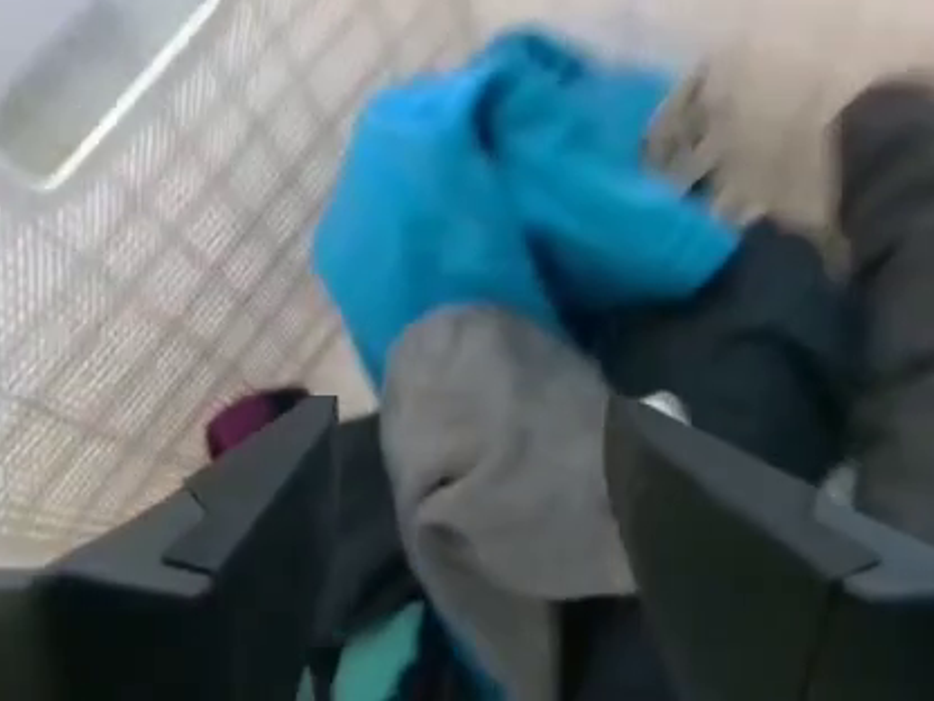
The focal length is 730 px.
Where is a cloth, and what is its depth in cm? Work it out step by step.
Pixel: (497, 207)
Opposite edges: (452, 74), (556, 330)
Size in pixels = √((556 − 452)² + (330 − 74)²) = 276 px
True size ≈ 7.5 cm
Distance from the camera = focal length × true size / size in pixels = 730 × 7.5 / 276 = 19.8 cm
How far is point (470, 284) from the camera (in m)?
0.200
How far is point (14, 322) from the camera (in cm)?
20.5
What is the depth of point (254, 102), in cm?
24.7
